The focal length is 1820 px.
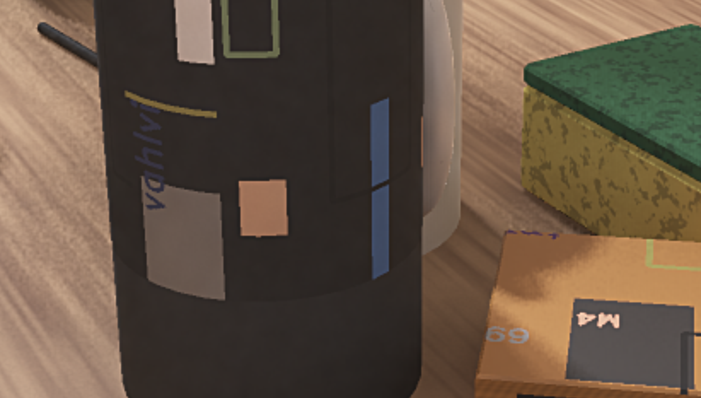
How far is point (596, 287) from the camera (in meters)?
0.439

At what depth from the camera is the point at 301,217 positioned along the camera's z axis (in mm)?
403

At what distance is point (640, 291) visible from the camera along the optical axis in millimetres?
437

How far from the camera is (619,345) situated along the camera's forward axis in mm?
414

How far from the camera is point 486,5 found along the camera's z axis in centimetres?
69.6

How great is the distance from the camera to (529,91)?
0.534 m

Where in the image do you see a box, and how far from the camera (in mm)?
(681, 371), 404 mm

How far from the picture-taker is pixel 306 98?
391mm

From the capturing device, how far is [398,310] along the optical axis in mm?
431
